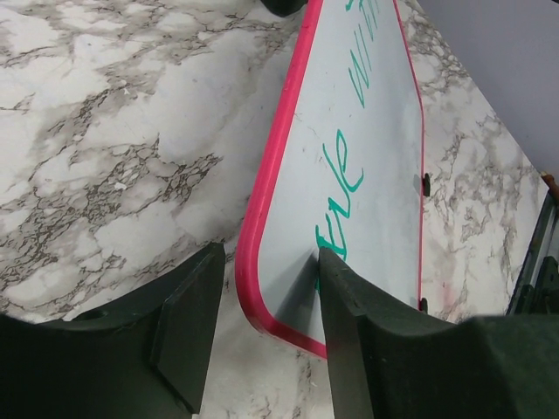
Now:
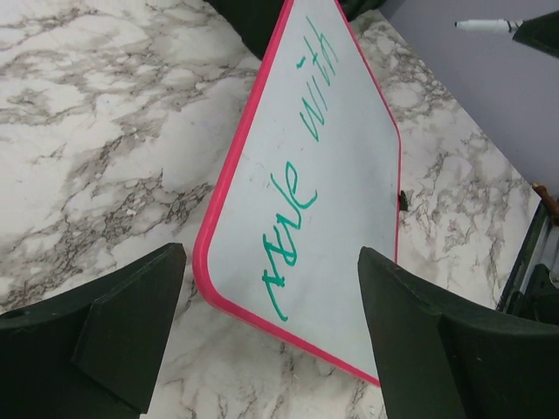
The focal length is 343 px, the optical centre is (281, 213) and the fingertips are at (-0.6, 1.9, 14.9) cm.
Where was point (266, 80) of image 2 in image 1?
[318, 20]
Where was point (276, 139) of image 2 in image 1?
[328, 98]
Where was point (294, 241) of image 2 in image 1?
[344, 233]
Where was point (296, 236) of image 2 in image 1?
[346, 226]
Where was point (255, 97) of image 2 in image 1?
[307, 40]
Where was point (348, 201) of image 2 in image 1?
[387, 183]
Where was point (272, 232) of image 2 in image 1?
[324, 222]
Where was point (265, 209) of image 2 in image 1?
[317, 191]
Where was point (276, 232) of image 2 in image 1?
[328, 222]
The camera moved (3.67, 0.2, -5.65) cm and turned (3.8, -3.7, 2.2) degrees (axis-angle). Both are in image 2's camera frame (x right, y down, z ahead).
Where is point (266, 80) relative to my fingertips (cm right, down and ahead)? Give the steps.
Match in image 1: (318, 20)
Lens distortion: small
With the camera's turn undone = (318, 20) rotated by (-3.8, 3.7, -2.2) degrees = (332, 46)
Disparity in x = 332 − 266 = 66 px
Pixels from centre = 332 − 281 = 51 px
Depth = (focal length × move right − pixels from centre × move ahead) / disparity = (343 × 3.67 − 51 × (-5.65)) / 66 = (1258.81 − (-288.15)) / 66 = 1546.96 / 66 = 23.4 cm
Right of the camera = (x − centre x) × depth / focal length = (266 − 281) × 23.4 / 343 = -1.0 cm
Down from the camera = (y − centre y) × depth / focal length = (80 − 213) × 23.4 / 343 = -9.1 cm
Offset = (right, down, depth) − fingertips = (-1.0, -9.1, 23.4) − (-0.6, 1.9, 14.9) = (-0.4, -11.0, 8.5) cm
Would closing now pinch that exact spot? no
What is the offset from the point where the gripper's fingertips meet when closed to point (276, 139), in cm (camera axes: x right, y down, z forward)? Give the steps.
Match in image 1: (328, 98)
Lens distortion: small
With the camera's turn undone = (328, 98) rotated by (-3.8, 3.7, -2.2) degrees = (346, 120)
Disparity in x = 346 − 276 = 70 px
Pixels from centre = 346 − 281 = 65 px
Depth = (focal length × move right − pixels from centre × move ahead) / disparity = (343 × 3.67 − 65 × (-5.65)) / 70 = (1258.81 − (-367.25)) / 70 = 1626.06 / 70 = 23.2 cm
Right of the camera = (x − centre x) × depth / focal length = (276 − 281) × 23.2 / 343 = -0.3 cm
Down from the camera = (y − centre y) × depth / focal length = (139 − 213) × 23.2 / 343 = -5.0 cm
Offset = (right, down, depth) − fingertips = (-0.3, -5.0, 23.2) − (-0.6, 1.9, 14.9) = (0.3, -6.9, 8.3) cm
Would closing now pinch that exact spot? no
